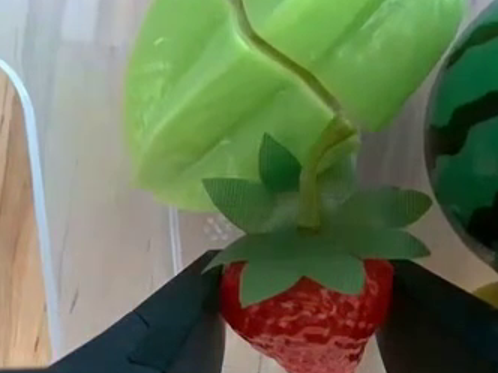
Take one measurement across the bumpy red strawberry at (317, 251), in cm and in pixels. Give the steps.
Actual size ≈ 3.6 cm
Endpoints: (238, 180), (386, 313)
Size in the image = sqrt((386 - 238)^2 + (313 - 180)^2) = 199 px
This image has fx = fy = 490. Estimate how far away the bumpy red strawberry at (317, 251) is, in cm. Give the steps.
Depth = focal length * actual size / size in the image = 490 * 3.6 / 199 = 8.9 cm
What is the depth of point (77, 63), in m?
0.135
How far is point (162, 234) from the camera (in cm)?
13.5
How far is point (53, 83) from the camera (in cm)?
13.5
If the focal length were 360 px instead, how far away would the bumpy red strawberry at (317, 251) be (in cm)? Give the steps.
Depth = focal length * actual size / size in the image = 360 * 3.6 / 199 = 6.5 cm
